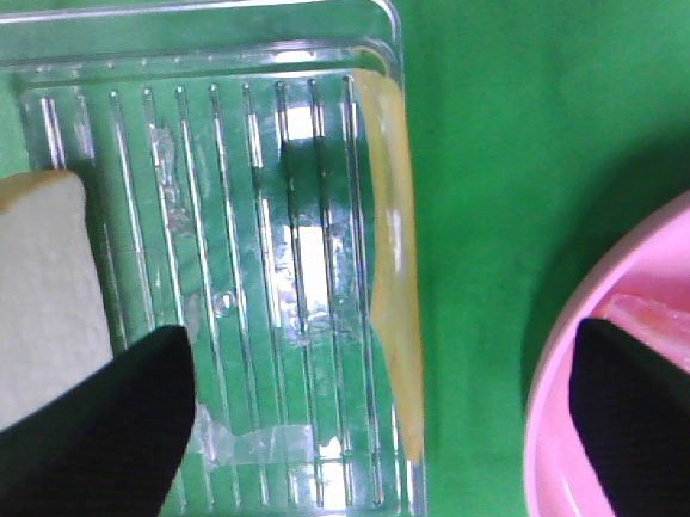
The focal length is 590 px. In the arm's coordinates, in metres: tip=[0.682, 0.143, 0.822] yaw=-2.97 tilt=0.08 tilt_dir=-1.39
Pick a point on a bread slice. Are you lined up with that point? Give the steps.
Bread slice: pixel (54, 331)
Going straight down, the gripper lands at: (375, 232)
Error right in the image ≈ -0.096 m
Error up in the image ≈ -0.024 m
Image right, in the arm's axes = (cos(yaw), sin(yaw)) = (cos(-2.97), sin(-2.97)) = (-0.985, -0.171)
Image up, in the arm's axes = (-sin(yaw), cos(yaw)) = (0.171, -0.985)
Move = error right × image right + error up × image up = -0.096 × (-0.985, -0.171) + (-0.024) × (0.171, -0.985) = (0.090, 0.040) m
Target = tip + move = (0.682, 0.143) + (0.090, 0.040) = (0.772, 0.183) m
Length of the move = √(0.090² + 0.040²) = 0.098 m
Lined up (within 0.02 m)? 0.098 ≥ 0.02, so no
